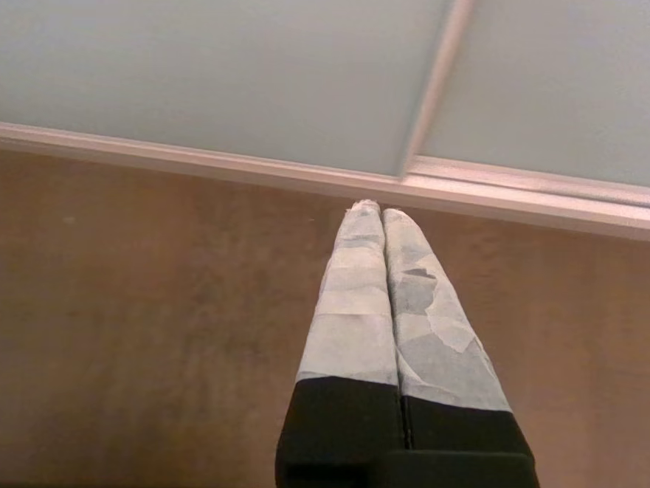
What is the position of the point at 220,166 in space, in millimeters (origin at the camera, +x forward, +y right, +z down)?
(780, -169, -126)

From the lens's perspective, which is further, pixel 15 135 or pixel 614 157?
pixel 15 135

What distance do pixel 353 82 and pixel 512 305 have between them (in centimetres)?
45.3

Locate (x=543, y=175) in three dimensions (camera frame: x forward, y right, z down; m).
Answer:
(0.631, 0.293, -0.092)

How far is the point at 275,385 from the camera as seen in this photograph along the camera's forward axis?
0.747 m

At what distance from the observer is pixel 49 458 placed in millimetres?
725

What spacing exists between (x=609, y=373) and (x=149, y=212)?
80.1cm

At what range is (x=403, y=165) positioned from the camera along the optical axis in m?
0.709

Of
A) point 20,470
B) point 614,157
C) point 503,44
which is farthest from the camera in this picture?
point 20,470

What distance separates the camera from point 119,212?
2.684 feet

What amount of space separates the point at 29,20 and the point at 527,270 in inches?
29.83

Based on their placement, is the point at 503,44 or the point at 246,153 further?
the point at 246,153

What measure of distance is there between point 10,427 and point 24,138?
46.3cm

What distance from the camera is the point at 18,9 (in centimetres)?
49.3

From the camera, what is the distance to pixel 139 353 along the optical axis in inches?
29.99

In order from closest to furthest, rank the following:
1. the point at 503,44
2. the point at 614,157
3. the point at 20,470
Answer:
the point at 503,44, the point at 614,157, the point at 20,470

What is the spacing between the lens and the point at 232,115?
0.645 m

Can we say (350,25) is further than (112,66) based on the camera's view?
No

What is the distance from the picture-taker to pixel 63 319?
0.775 meters

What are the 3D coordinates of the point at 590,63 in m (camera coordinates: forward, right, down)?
(0.422, 0.240, -0.163)

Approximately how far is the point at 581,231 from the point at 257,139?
0.549 metres

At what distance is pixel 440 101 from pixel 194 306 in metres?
0.494

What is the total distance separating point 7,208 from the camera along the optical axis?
2.694ft
